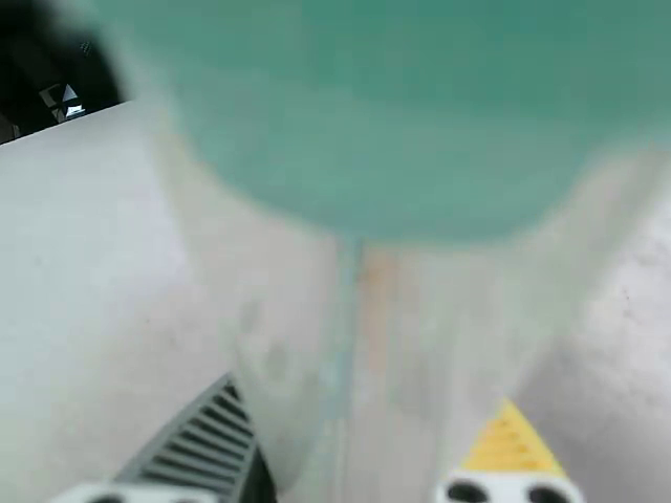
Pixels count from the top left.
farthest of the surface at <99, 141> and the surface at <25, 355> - the surface at <99, 141>
